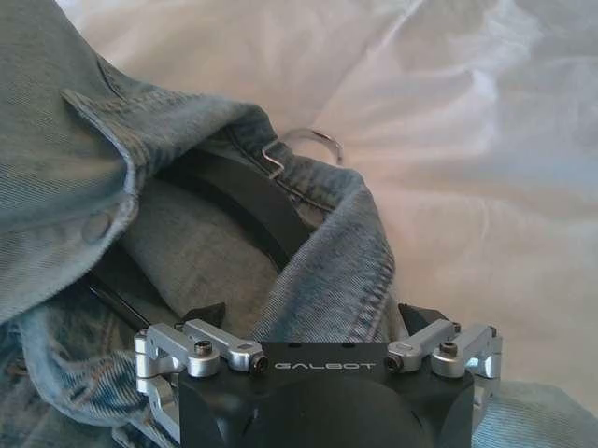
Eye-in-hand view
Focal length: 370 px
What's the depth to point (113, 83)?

26.8 centimeters

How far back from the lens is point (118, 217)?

19.9 centimeters

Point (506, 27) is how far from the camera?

45.5 centimeters

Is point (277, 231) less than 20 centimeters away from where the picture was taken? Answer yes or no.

no

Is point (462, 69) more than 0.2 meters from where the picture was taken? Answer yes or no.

yes

